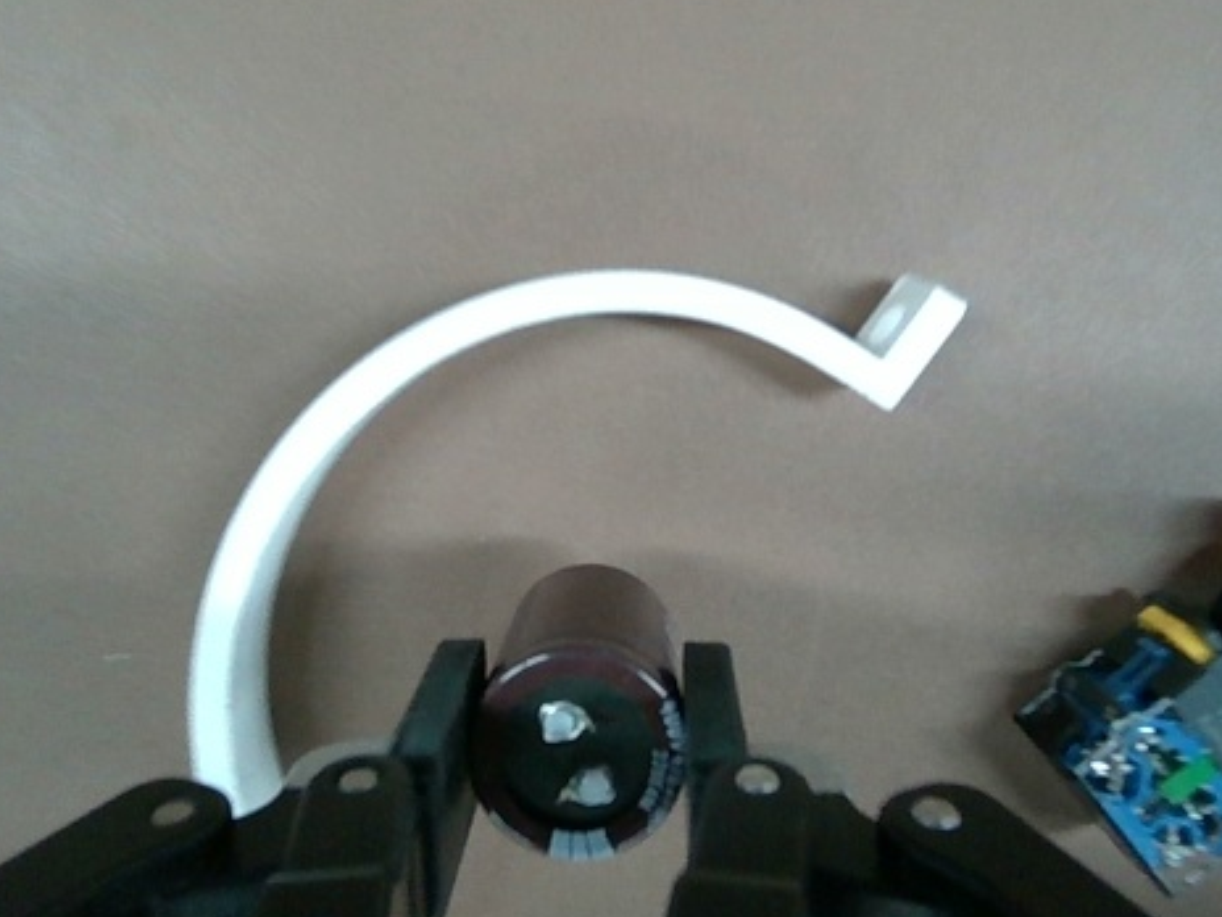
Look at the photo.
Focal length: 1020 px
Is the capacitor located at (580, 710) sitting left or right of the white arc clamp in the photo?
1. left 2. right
1
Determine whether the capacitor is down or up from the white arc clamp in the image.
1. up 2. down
2
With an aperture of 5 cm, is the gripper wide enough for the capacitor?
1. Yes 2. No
1
